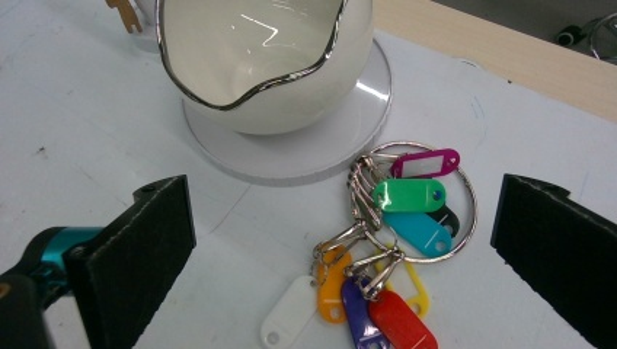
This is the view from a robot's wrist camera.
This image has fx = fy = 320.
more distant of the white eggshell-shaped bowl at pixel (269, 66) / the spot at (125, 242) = The white eggshell-shaped bowl at pixel (269, 66)
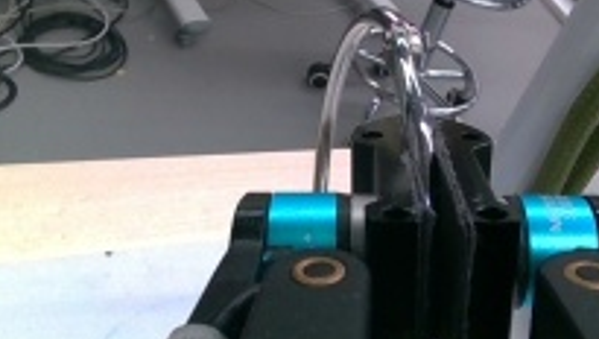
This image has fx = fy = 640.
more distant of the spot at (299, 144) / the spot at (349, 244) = The spot at (299, 144)
